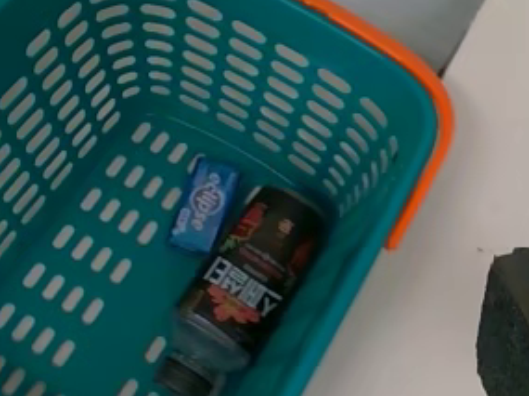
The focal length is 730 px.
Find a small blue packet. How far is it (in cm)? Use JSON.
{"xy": [208, 190], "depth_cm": 56.5}
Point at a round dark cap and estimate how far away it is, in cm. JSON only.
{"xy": [177, 376], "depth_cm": 48.8}
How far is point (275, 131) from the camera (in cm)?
56.8
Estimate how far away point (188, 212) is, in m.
0.558
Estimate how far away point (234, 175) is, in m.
0.573
